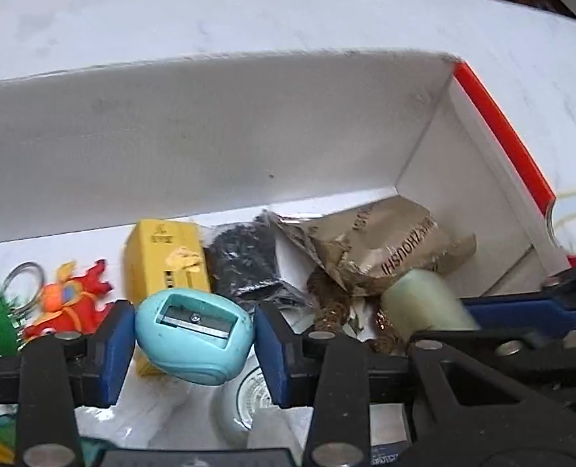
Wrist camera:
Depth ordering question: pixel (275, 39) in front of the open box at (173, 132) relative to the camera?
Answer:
no
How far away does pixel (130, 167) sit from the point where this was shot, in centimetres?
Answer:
23.3 centimetres
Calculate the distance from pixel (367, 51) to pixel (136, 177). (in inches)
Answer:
5.2 inches
